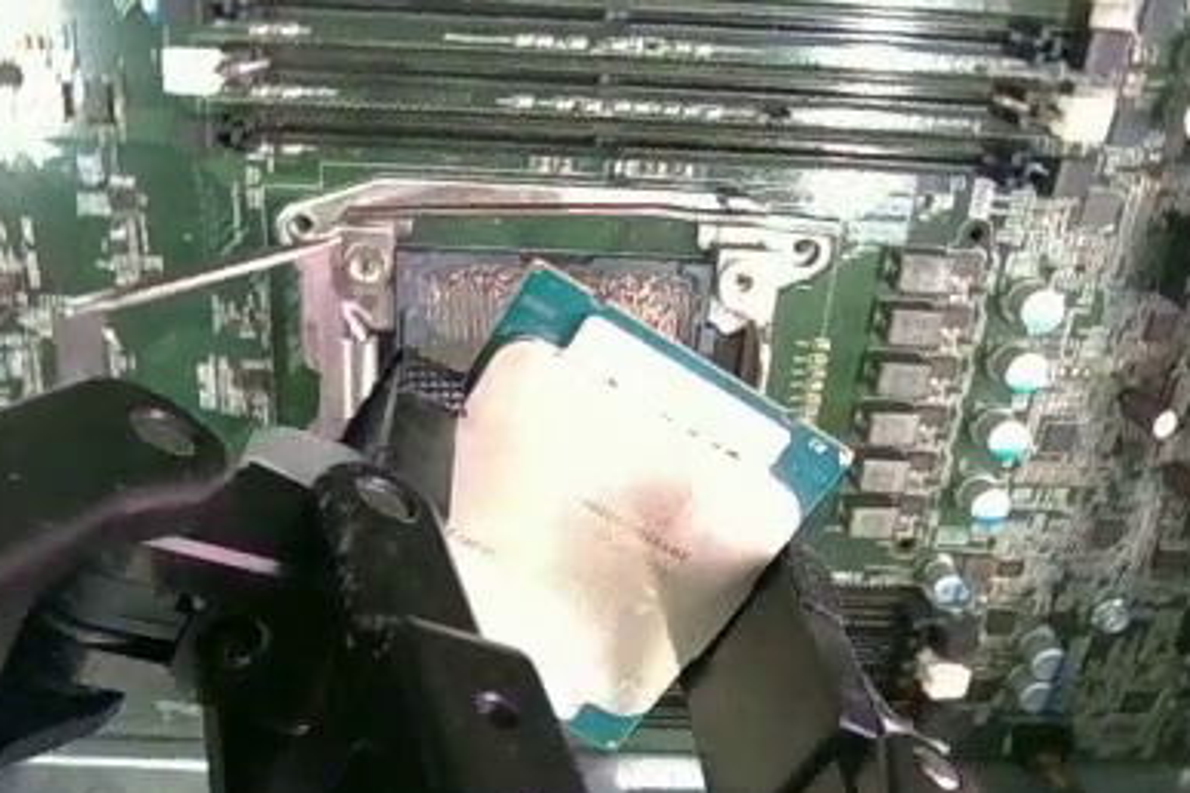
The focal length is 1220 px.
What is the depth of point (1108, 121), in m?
0.203
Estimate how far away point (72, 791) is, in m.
0.273
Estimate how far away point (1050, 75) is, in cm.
20.6
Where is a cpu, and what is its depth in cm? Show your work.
Location: (638, 533)
Endpoints: (455, 429), (737, 609)
Apparent size = sqrt((737 - 455)^2 + (609 - 429)^2) = 335 px
True size ≈ 4.2 cm
Depth = focal length * true size / apparent size = 1220 * 4.2 / 335 = 15.3 cm
